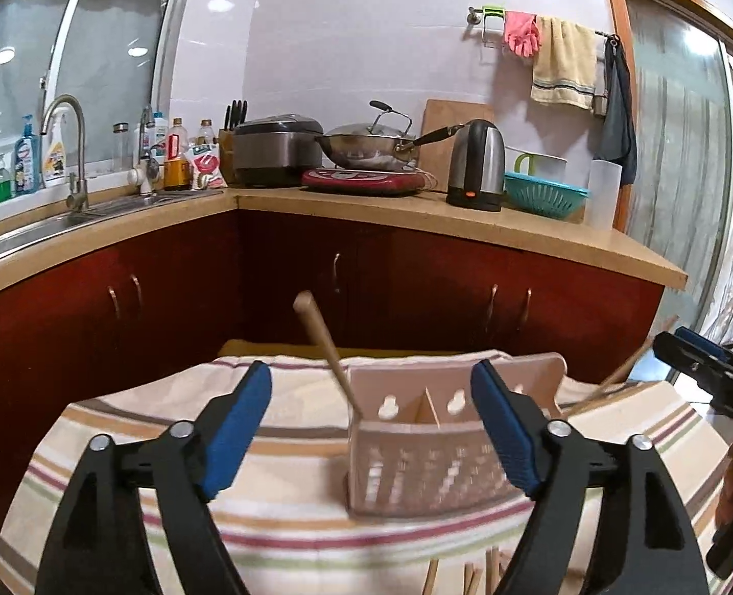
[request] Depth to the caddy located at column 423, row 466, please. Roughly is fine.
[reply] 19 cm
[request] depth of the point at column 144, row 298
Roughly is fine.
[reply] 57 cm
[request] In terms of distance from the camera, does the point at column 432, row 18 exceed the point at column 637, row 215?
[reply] no
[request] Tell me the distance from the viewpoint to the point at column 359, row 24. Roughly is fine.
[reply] 95 cm
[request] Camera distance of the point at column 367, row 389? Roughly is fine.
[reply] 23 cm
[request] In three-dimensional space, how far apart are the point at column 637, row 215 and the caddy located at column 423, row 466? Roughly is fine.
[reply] 150 cm
